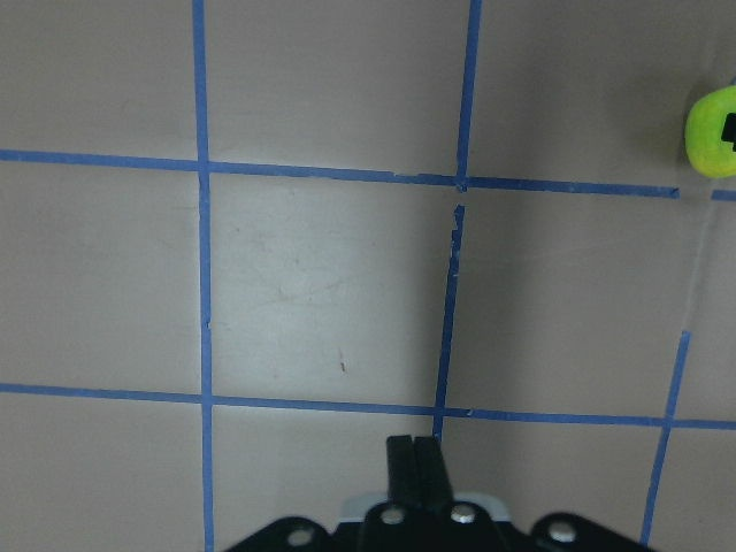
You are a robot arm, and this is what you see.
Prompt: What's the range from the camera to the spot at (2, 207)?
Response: 502 millimeters

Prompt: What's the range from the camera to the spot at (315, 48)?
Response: 469 millimeters

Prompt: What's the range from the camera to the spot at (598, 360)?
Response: 542 millimeters

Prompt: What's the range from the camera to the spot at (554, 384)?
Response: 548 millimeters

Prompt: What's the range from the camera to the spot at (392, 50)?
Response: 470 millimeters

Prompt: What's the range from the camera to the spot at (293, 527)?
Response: 106 millimeters

